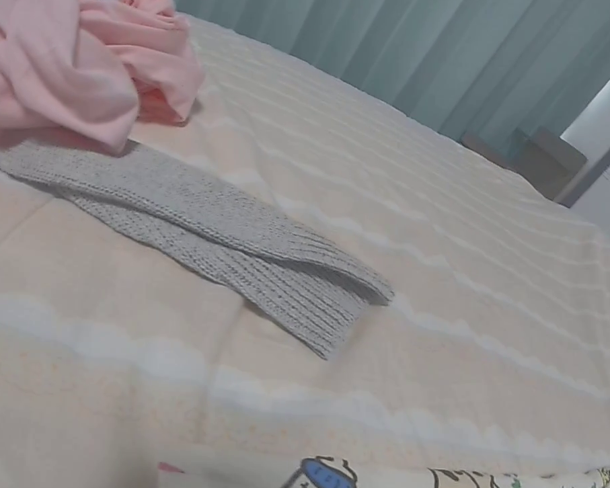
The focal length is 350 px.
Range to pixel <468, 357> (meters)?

0.191 m

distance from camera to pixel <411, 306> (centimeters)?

20.5 cm

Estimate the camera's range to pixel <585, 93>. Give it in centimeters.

121.4 cm

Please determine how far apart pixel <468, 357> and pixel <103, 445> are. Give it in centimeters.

19.5 cm

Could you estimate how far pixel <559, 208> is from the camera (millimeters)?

717 mm

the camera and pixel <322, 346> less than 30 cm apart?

yes

